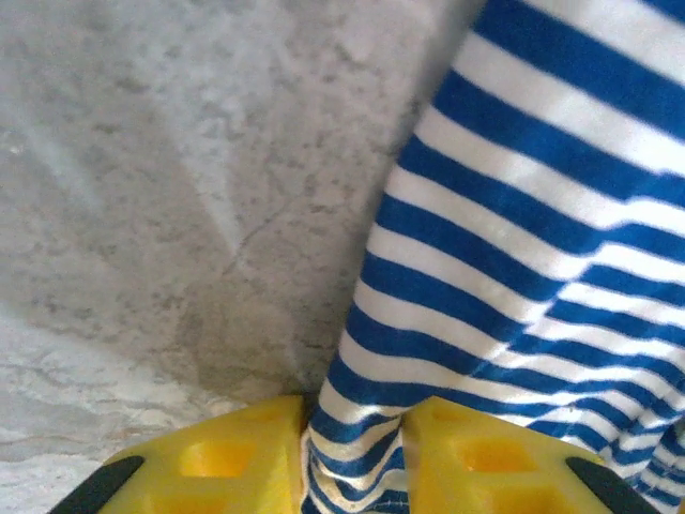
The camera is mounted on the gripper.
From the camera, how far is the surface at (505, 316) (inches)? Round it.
3 in
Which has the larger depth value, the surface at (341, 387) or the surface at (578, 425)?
the surface at (578, 425)
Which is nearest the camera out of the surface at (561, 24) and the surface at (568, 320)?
the surface at (561, 24)
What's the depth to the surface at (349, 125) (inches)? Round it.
2 in
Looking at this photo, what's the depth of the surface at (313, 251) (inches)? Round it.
3 in
